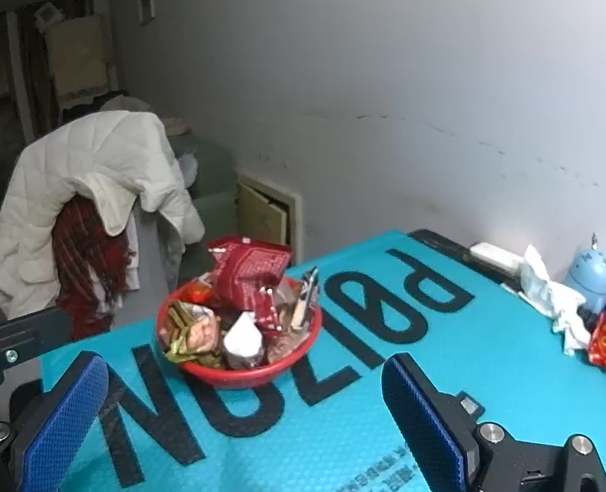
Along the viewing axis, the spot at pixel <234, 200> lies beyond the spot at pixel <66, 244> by 484 mm.
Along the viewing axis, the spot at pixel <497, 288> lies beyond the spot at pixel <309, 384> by 142 mm.
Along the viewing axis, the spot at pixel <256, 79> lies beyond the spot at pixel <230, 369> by 737 mm.
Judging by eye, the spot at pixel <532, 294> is 473 mm from the camera.
